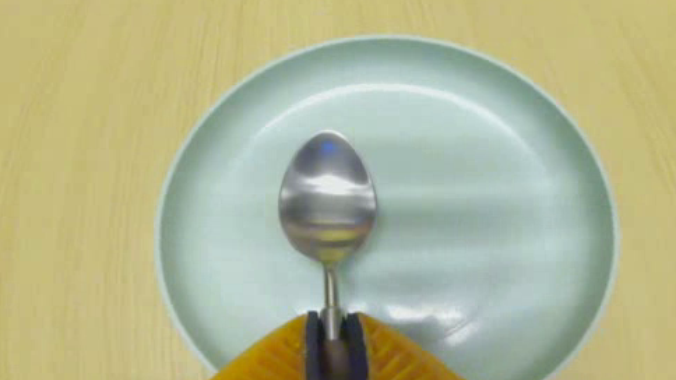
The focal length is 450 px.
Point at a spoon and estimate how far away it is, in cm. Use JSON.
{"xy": [328, 190], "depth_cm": 18.3}
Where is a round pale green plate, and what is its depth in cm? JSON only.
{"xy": [483, 264], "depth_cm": 18.8}
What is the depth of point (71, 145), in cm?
24.2
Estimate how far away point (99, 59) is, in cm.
28.3
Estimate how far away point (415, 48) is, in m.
0.238
